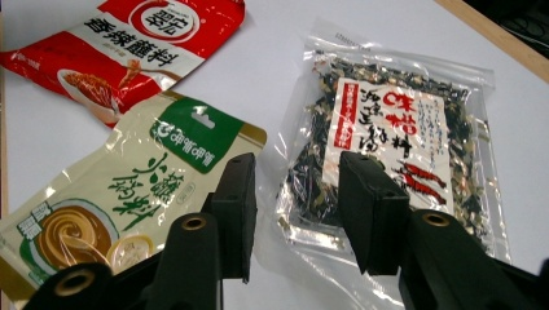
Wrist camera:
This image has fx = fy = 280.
**Compare the depth of the spot at pixel [87, 26] and the spot at pixel [128, 177]; which is closer to the camera?**
the spot at pixel [128, 177]

**the depth at the spot at pixel [422, 106]? Use millimetres.**
254mm

**Quick one: depth of the spot at pixel [276, 141]? Use millimetres.**
246mm

**Figure out whether the spot at pixel [479, 65] or the spot at pixel [536, 198] is nearer the camera.**
the spot at pixel [536, 198]

**How far is the spot at pixel [479, 65] from the spot at pixel [128, 177]? Use millimetres.**
374mm

**Camera-to-spot at pixel [39, 191] range? Use millimetres.**
209mm

**How far is the spot at pixel [276, 141] from the spot at pixel [39, 191]? Use millimetres.**
186mm

